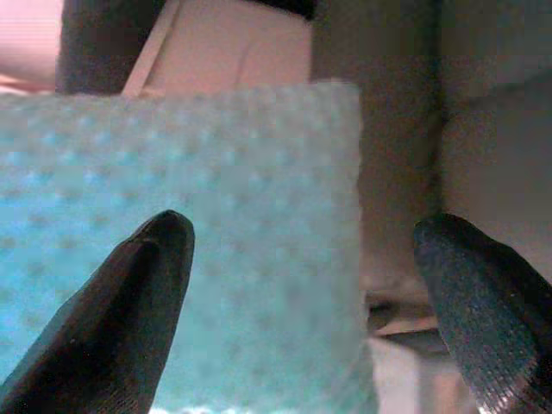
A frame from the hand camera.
Guess how far the spot at column 496, row 81 is from the lens.
A) 61 centimetres
B) 102 centimetres
C) 36 centimetres
D) 22 centimetres
Answer: C
Guess how far the spot at column 335, row 99 is from the lens.
A) 15 centimetres
B) 40 centimetres
C) 24 centimetres
D) 65 centimetres
Answer: C
Guess how far the spot at column 474, row 361 is from the lens.
A) 11 centimetres
B) 7 centimetres
C) 15 centimetres
Answer: B
Guess how far the spot at column 282, row 125 is from the lens.
A) 5 centimetres
B) 11 centimetres
C) 22 centimetres
D) 46 centimetres
Answer: C
